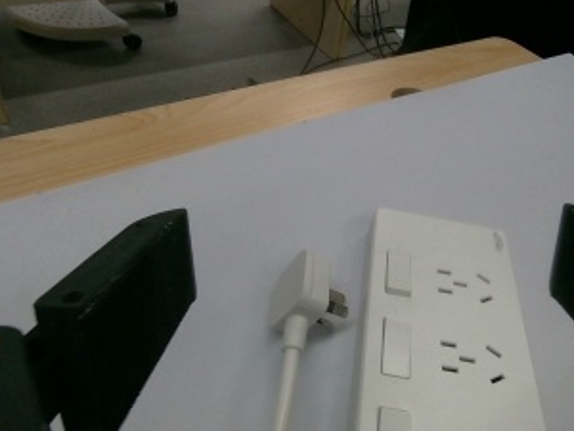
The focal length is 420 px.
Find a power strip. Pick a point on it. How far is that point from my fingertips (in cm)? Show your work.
Where the fingertips would meet: pixel (364, 229), depth ≈ 11.4 cm
Power strip: pixel (446, 362), depth ≈ 20.0 cm
Ahead = object depth − fingertip depth = 20.0 − 11.4 = 8.6 cm
Right of the fingertips ≈ 4.7 cm
Down from the fingertips ≈ 7.1 cm
Distance = √(ahead² + right² + down²) = √(8.6² + 4.7² + 7.1²) = 12.1 cm
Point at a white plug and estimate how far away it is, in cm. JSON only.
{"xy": [305, 299], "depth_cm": 20.3}
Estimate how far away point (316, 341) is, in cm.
22.5
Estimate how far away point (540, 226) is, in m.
0.31
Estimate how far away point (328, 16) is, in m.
1.61
